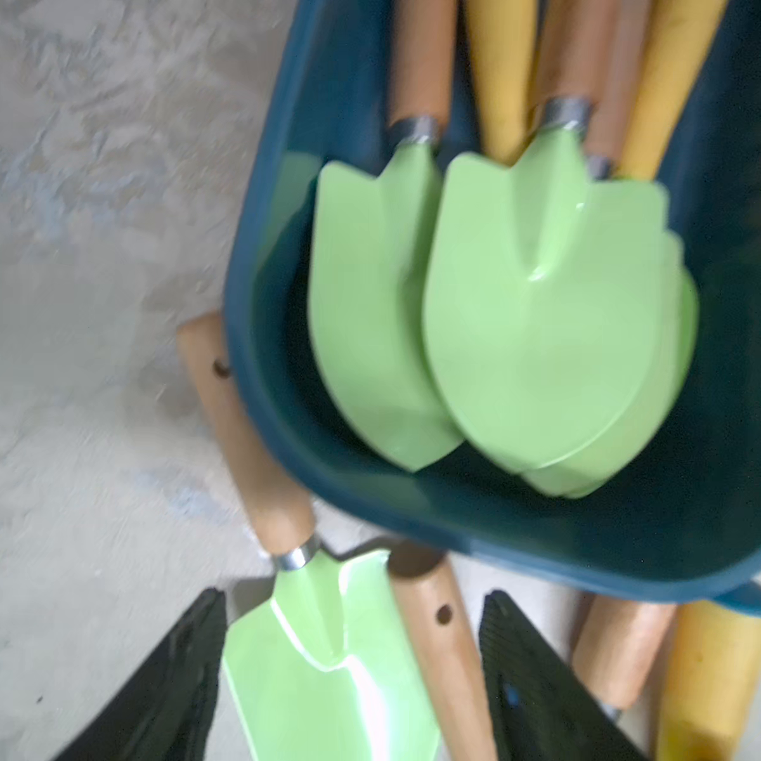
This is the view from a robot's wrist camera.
distance camera to the wood-handled shovel located at <330, 659> - 16.3cm
the wood-handled shovel located at <330, 659> sideways correction - 1.2cm to the left
